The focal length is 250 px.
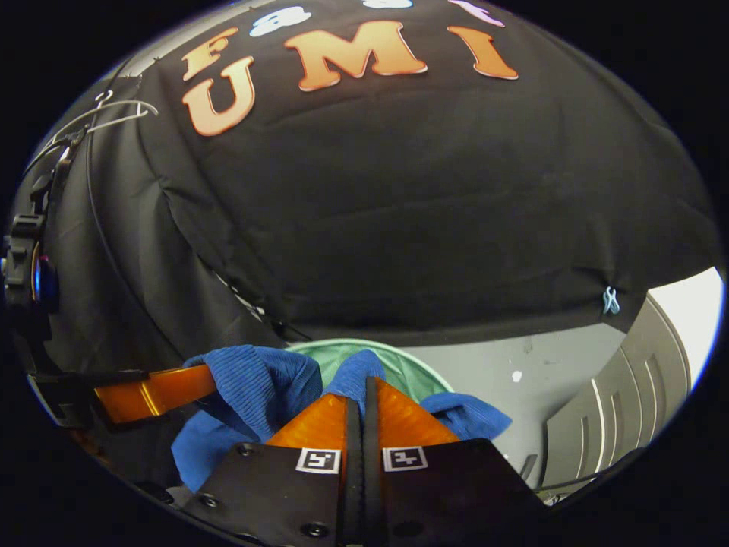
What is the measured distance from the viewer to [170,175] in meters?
0.648

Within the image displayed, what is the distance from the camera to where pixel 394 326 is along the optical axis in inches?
38.30

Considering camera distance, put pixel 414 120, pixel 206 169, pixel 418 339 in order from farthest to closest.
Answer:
1. pixel 418 339
2. pixel 206 169
3. pixel 414 120

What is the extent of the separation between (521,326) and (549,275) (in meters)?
0.279

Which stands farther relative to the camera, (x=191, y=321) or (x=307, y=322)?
(x=307, y=322)

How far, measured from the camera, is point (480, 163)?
575mm

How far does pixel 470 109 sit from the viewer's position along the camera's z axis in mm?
486

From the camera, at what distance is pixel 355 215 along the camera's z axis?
2.345 ft

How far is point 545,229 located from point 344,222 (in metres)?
0.685

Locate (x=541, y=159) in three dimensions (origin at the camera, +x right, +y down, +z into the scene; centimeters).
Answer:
(55.8, -40.7, 53.0)

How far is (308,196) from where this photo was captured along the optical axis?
69.5 cm

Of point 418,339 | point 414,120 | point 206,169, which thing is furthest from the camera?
point 418,339

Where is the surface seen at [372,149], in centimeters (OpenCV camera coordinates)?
(2.4, -38.7, 58.9)

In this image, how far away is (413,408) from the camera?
11.0cm

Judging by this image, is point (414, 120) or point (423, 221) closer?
point (414, 120)

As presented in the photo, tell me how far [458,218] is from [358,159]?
35.1 centimetres

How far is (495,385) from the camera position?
68.9cm

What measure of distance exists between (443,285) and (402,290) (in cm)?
14.9

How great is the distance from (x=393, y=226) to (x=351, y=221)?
128 mm

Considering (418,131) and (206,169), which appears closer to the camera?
(418,131)

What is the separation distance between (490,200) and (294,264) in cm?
70.9

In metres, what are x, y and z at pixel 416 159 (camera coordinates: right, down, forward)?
(0.145, -0.356, 0.594)

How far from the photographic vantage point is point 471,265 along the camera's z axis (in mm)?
766
